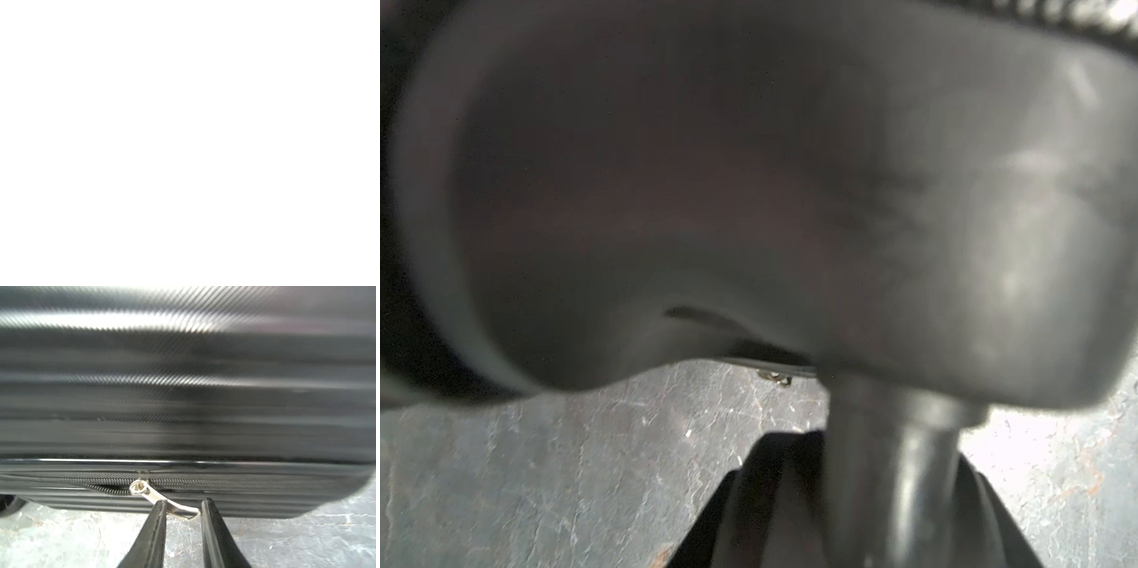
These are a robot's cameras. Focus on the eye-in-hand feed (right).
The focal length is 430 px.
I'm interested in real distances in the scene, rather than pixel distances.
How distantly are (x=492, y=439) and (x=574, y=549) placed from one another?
0.260ft

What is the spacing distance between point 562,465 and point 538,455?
15mm

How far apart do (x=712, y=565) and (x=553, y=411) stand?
0.256 metres

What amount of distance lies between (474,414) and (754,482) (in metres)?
0.293

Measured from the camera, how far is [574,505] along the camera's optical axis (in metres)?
0.297

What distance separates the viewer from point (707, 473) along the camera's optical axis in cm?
27.6

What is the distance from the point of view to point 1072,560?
0.745 feet

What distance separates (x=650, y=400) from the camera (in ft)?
0.925

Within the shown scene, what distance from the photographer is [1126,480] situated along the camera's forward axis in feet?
0.712

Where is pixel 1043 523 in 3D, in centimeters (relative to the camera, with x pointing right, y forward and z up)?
(16.4, 23.0, -13.0)

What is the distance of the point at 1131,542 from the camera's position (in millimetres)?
218

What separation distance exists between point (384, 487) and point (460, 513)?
50 millimetres

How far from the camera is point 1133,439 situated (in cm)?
21.5

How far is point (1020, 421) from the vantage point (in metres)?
0.230

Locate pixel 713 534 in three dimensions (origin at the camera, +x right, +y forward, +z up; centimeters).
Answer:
(-0.7, 7.8, -3.9)

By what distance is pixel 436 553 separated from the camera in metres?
0.319

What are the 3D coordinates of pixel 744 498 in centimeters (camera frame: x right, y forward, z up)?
(-0.1, 7.1, -3.1)
